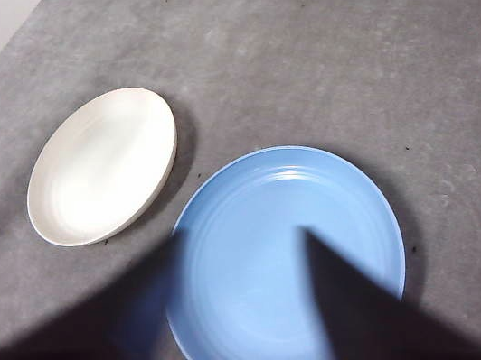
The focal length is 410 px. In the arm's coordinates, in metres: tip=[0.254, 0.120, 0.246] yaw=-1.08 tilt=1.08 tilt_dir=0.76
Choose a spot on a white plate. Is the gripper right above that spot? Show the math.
White plate: at (105, 166)
Where the gripper would land: (379, 358)
Offset right in the picture ≈ -0.271 m
Offset up in the picture ≈ 0.215 m
Picture right, in the arm's axes = (cos(yaw), sin(yaw)) = (cos(-1.08), sin(-1.08)) = (0.471, -0.882)
Picture up, in the arm's axes = (-sin(yaw), cos(yaw)) = (0.882, 0.471)
Move = offset right × picture right + offset up × picture up = -0.271 × (0.471, -0.882) + 0.215 × (0.882, 0.471) = (0.062, 0.340) m
New position = tip + move = (0.254, 0.120) + (0.062, 0.340) = (0.316, 0.460) m
Distance to move = √(0.062² + 0.340²) = 0.346 m
Lined up (within 0.02 m)? 0.346 ≥ 0.02, so no
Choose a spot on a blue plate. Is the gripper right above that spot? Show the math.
Blue plate: at (278, 234)
Where the gripper would land: (379, 358)
Offset right in the picture ≈ -0.064 m
Offset up in the picture ≈ 0.097 m
Picture right, in the arm's axes = (cos(yaw), sin(yaw)) = (cos(-1.08), sin(-1.08)) = (0.471, -0.882)
Picture up, in the arm's axes = (-sin(yaw), cos(yaw)) = (0.882, 0.471)
Move = offset right × picture right + offset up × picture up = -0.064 × (0.471, -0.882) + 0.097 × (0.882, 0.471) = (0.055, 0.102) m
New position = tip + move = (0.254, 0.120) + (0.055, 0.102) = (0.309, 0.222) m
Distance to move = √(0.055² + 0.102²) = 0.116 m
Lined up (within 0.02 m)? 0.116 ≥ 0.02, so no
